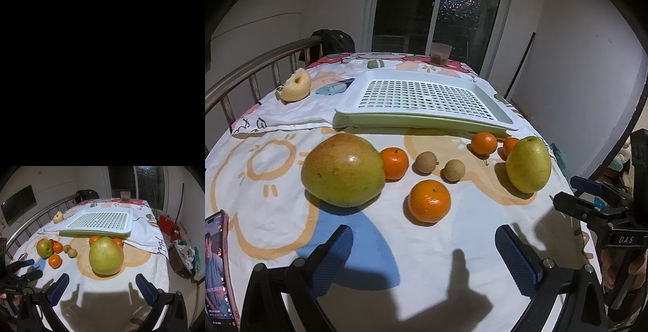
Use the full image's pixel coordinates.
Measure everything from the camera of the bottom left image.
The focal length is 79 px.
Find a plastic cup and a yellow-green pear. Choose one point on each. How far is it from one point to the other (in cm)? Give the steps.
Plastic cup: pixel (125, 197), depth ≈ 50.9 cm
Yellow-green pear: pixel (106, 256), depth ≈ 13.2 cm
Gap across the image ≈ 48.3 cm
Depth gap = 50.9 − 13.2 = 37.7 cm
Distance = √(gap across the image² + depth gap²) = √(48.3² + 37.7²) = 61.3 cm
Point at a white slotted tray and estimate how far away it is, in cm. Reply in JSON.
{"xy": [129, 222], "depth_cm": 24.1}
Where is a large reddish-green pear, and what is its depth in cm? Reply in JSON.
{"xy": [44, 247], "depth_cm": 20.4}
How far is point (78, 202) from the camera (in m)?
0.910
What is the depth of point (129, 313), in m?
0.103
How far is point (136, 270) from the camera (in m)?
0.163
